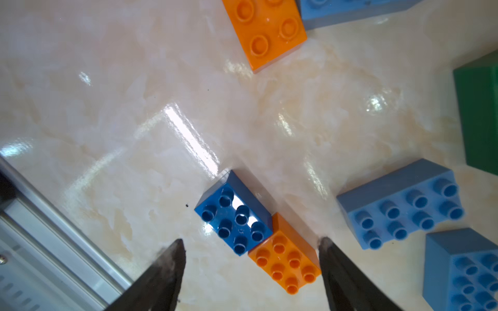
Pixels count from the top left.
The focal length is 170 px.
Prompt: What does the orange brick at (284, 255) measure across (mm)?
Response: 45

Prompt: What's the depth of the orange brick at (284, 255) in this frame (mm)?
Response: 126

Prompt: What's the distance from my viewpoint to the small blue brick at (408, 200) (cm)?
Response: 10.8

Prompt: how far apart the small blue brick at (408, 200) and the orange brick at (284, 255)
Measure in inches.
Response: 3.4

